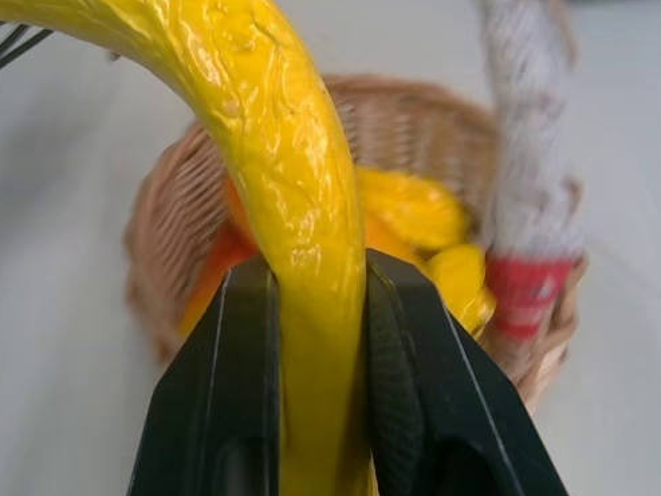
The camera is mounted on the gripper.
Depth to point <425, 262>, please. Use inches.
11.5
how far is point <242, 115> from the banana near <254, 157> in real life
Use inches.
0.3
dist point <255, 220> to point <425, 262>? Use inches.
8.6
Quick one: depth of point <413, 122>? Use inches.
11.8
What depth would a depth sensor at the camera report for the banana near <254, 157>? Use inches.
3.2
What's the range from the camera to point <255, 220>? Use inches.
3.3
